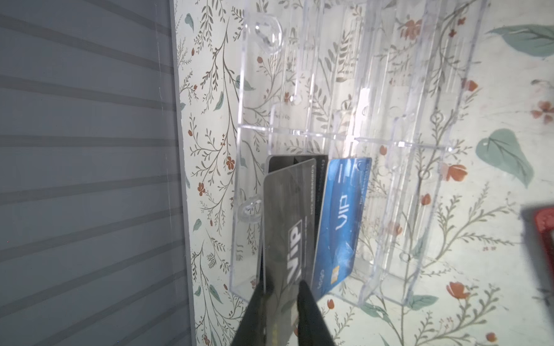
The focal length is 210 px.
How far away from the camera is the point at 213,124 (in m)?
0.283

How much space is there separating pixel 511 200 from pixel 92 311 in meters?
0.459

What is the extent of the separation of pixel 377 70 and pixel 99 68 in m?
0.341

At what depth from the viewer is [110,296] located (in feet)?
1.002

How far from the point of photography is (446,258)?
0.480 ft

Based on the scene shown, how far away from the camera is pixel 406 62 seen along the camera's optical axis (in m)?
0.149

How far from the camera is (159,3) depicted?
0.339 meters

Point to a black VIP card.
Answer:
(285, 232)

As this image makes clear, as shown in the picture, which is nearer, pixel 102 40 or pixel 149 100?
pixel 102 40

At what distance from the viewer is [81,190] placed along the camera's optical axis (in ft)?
0.904

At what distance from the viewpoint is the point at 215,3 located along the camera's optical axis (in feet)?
0.850

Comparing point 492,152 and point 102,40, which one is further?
point 102,40

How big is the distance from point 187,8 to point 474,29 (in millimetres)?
323

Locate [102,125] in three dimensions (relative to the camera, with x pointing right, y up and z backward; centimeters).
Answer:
(-23.6, 6.0, -28.9)

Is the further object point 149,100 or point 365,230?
point 149,100

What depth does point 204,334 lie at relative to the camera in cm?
35.1

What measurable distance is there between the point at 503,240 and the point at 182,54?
1.274ft

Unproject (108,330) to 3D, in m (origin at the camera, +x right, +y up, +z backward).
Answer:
(-0.244, -0.213, -0.306)
